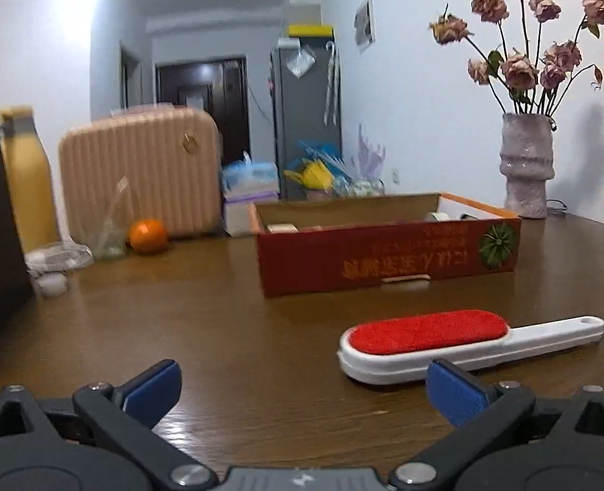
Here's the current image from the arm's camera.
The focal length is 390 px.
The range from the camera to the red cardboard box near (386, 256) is 40.9 cm.
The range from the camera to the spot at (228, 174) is 68.6 cm.
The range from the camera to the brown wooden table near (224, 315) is 36.5 cm.
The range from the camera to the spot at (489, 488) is 4.9 cm.
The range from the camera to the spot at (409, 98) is 184.0 cm.
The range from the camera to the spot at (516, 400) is 8.1 cm.
